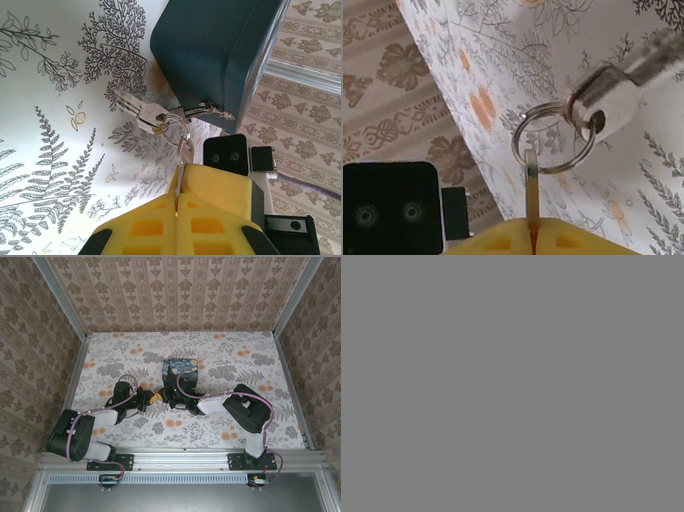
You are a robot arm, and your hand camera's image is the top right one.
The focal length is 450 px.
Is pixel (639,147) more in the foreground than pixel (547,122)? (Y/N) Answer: Y.
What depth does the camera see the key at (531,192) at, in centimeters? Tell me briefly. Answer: The camera is separated from the key at (531,192) by 9.3 cm.
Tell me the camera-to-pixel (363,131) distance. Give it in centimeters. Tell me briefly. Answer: The camera sees pixel (363,131) at a depth of 58.5 cm.
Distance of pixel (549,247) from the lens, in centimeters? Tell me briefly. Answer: In this image, the depth of pixel (549,247) is roughly 7.9 cm.
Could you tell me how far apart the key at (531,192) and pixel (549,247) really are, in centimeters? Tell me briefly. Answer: Between the key at (531,192) and pixel (549,247), the distance is 1.6 cm.
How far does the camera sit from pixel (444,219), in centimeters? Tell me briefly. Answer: The z-distance from the camera to pixel (444,219) is 19.3 cm.
